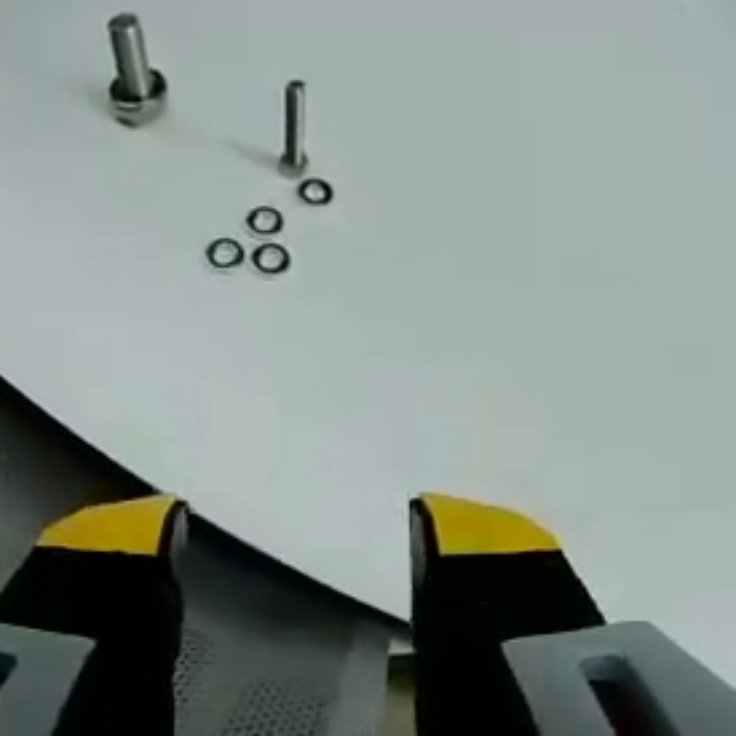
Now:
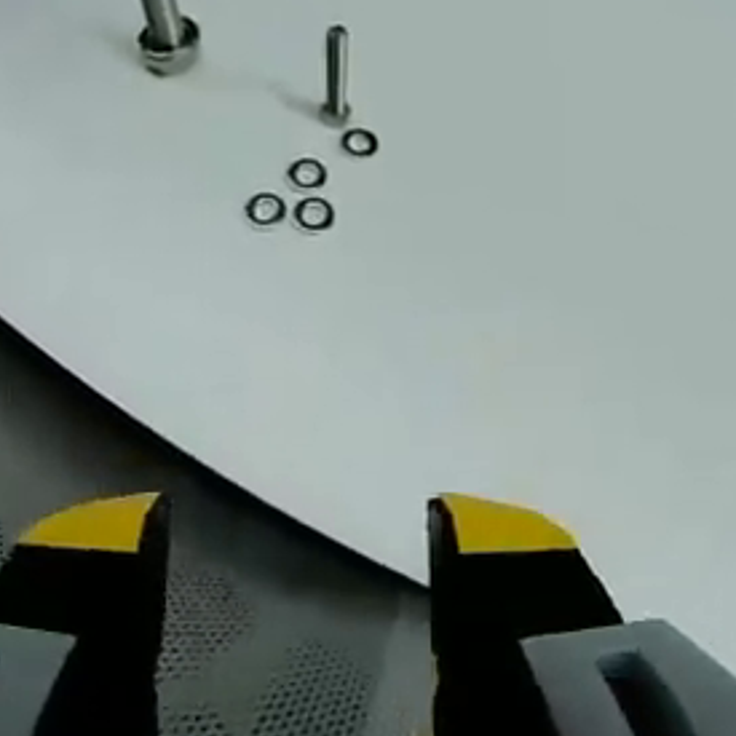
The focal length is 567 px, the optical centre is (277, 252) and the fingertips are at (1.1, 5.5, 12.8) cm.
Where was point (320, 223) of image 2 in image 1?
[277, 267]
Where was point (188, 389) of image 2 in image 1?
[150, 424]
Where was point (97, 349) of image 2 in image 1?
[63, 385]
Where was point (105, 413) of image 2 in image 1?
[72, 446]
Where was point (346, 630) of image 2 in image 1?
[300, 663]
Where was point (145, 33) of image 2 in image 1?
[116, 84]
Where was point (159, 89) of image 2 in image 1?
[127, 139]
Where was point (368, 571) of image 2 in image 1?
[324, 601]
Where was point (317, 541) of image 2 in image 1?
[275, 572]
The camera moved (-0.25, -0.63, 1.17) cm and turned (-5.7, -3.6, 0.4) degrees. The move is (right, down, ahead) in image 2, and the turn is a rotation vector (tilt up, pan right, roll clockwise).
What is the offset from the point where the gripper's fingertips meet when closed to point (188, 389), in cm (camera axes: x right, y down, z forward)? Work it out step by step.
Match in image 1: (150, 424)
Lens distortion: too large to triangulate
Depth ~ 23.1 cm
Right of the camera = (x - centre x) * depth / focal length = (188 - 277) * 23.1 / 567 = -3.6 cm
Down from the camera = (y - centre y) * depth / focal length = (389 - 252) * 23.1 / 567 = 5.6 cm
From the fingertips = (right, down, depth) - fingertips = (-3.6, 5.6, 23.1) - (1.1, 5.5, 12.8) = (-4.7, 0.1, 10.3) cm
Is that point where the fingertips would close? no
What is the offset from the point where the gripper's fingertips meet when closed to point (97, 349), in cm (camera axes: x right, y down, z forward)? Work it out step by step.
Match in image 1: (63, 385)
Lens distortion: too large to triangulate
Depth ~ 24.2 cm
Right of the camera ~ -8.0 cm
Down from the camera ~ 4.3 cm
From the fingertips = (right, down, depth) - fingertips = (-8.0, 4.3, 24.2) - (1.1, 5.5, 12.8) = (-9.1, -1.2, 11.4) cm
Is that point where the fingertips would close? no
